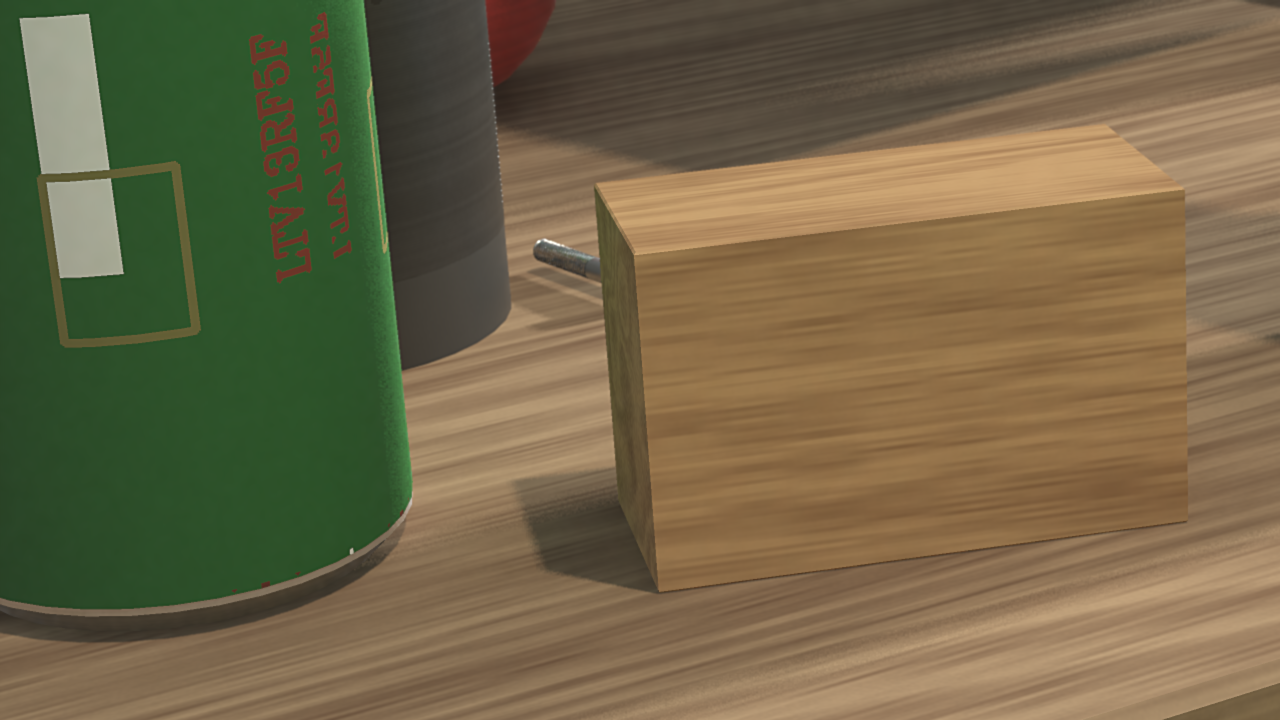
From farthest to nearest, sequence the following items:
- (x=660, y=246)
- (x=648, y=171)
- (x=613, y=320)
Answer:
(x=648, y=171) → (x=613, y=320) → (x=660, y=246)

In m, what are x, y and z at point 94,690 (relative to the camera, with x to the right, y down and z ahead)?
(-0.068, 0.041, 0.385)

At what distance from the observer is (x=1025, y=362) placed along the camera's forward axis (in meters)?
0.398

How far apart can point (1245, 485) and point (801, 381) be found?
0.227 ft

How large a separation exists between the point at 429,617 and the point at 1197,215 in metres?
0.193

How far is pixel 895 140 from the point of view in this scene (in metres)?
0.591

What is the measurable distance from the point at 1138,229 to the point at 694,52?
0.281 meters

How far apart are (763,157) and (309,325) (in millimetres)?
207

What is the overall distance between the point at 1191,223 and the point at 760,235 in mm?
164

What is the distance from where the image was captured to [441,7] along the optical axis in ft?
1.567

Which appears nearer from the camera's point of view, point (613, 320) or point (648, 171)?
point (613, 320)

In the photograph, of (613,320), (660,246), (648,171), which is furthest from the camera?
(648,171)

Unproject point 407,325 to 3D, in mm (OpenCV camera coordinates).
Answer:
(-37, -5, 486)

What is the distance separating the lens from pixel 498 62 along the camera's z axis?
617 mm

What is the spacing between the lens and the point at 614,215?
0.400 metres

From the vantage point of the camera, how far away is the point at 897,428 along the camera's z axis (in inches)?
15.67

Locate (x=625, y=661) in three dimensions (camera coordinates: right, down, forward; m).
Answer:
(-0.002, 0.037, 0.382)

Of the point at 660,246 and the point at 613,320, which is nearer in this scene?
the point at 660,246

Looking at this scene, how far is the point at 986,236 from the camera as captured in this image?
0.391 m

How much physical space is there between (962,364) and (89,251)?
11.2 centimetres

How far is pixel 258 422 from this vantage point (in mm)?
392

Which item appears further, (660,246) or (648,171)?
(648,171)

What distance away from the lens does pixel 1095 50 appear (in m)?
0.644
